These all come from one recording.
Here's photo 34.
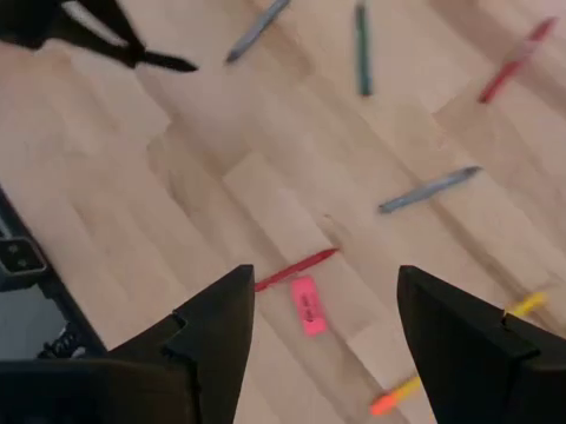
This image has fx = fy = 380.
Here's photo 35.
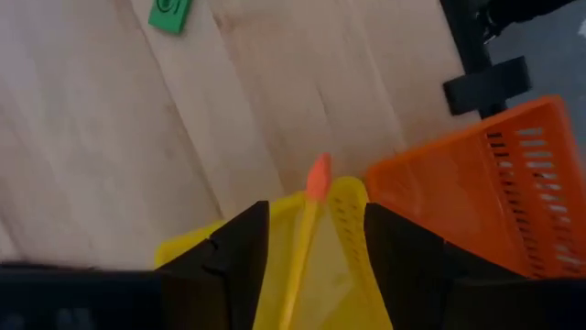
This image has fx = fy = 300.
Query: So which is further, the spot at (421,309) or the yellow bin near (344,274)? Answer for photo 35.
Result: yellow bin near (344,274)
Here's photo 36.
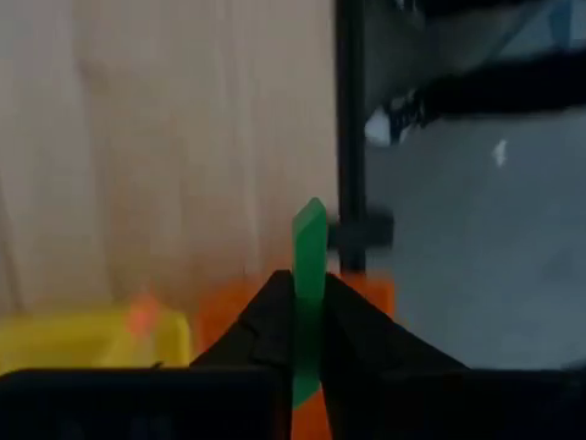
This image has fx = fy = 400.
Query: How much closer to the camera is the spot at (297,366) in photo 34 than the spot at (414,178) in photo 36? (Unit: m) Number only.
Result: 0.929
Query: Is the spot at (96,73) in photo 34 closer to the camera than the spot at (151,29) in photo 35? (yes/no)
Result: No.
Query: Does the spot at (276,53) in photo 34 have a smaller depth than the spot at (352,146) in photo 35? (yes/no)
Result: No.
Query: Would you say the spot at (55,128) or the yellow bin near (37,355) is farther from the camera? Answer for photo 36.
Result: spot at (55,128)
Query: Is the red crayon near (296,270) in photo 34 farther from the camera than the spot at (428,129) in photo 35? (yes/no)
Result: Yes.
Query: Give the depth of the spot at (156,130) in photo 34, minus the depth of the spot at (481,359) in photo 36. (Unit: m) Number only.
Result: -1.157
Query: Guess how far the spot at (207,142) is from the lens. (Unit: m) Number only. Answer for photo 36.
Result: 0.238
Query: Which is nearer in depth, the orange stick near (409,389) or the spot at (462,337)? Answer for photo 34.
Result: spot at (462,337)
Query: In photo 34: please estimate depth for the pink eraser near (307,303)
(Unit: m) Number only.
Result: 0.338
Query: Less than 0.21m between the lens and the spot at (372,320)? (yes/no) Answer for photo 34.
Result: No.
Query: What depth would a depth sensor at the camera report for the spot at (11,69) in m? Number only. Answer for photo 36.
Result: 0.193
